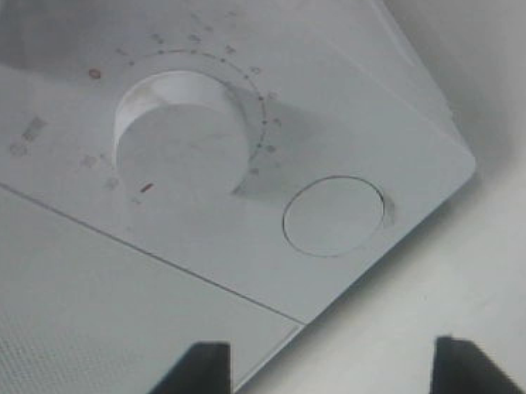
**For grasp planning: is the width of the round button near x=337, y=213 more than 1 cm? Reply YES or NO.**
YES

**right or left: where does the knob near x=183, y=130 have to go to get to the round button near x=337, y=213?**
right

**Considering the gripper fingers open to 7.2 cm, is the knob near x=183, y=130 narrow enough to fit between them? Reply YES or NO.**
YES

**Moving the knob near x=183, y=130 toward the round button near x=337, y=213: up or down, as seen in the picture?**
down

